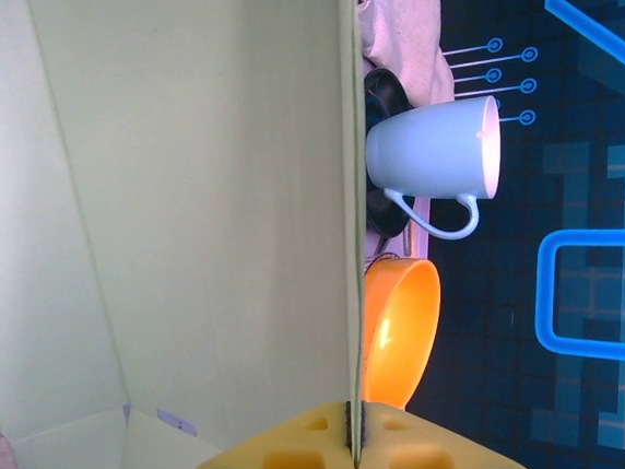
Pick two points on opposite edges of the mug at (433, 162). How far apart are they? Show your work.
Actual size ~ 10.6 cm
Edges: (430, 106), (438, 236)
Size in pixels = sqrt((438 - 430)**2 + (236 - 106)**2) = 130 px
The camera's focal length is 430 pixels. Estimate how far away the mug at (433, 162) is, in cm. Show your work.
Depth = focal length * actual size / size in pixels = 430 * 10.6 / 130 = 35.1 cm
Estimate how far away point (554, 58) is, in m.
0.47
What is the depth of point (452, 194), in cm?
35.5
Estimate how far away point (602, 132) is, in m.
0.45
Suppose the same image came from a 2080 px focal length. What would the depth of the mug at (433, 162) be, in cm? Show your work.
Depth = focal length * actual size / size in pixels = 2080 * 10.6 / 130 = 169.6 cm
